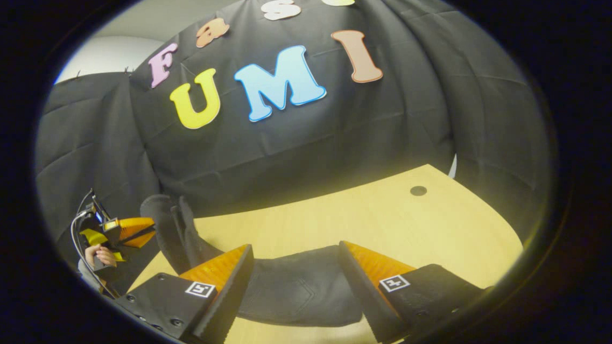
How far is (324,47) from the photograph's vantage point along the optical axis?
54.7 centimetres

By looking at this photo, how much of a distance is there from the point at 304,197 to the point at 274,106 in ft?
1.569

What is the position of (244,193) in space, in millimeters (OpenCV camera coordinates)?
(-298, 121, 797)

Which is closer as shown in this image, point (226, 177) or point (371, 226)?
point (371, 226)

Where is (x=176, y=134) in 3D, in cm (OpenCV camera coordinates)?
(-69.3, -22.9, 71.1)

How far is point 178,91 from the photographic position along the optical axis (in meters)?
0.620

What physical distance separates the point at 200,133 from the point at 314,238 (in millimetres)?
727

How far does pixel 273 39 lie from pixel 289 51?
0.119 metres

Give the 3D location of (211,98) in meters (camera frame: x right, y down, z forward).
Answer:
(-0.432, -0.388, 0.639)

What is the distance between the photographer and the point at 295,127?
2.211ft

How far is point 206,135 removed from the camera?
706 mm

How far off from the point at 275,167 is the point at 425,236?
0.632 meters

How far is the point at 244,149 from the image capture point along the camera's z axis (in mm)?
719

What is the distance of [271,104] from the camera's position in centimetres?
64.3

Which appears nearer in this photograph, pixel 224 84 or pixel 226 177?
pixel 224 84

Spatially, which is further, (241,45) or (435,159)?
(435,159)

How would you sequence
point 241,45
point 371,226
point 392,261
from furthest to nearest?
point 241,45, point 371,226, point 392,261

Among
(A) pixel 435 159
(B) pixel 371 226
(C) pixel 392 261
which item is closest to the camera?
(C) pixel 392 261

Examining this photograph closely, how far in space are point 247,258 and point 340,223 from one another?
394 millimetres

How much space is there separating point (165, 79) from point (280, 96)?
74.3 cm

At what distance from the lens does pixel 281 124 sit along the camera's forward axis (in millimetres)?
671

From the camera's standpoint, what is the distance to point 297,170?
743mm

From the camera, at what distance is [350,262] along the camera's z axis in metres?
0.112
